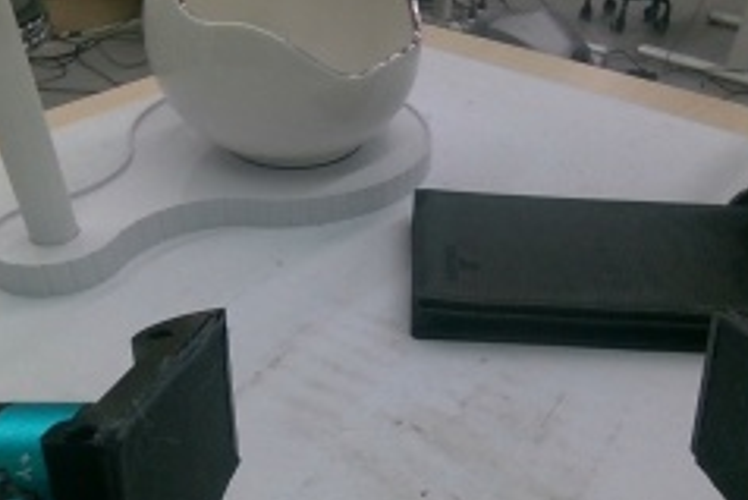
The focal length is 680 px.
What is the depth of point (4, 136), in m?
0.262
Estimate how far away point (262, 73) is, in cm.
29.9
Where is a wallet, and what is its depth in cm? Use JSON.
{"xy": [554, 272], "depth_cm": 28.5}
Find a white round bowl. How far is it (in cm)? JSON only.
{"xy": [281, 45], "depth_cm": 28.9}
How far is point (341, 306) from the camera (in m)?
0.289
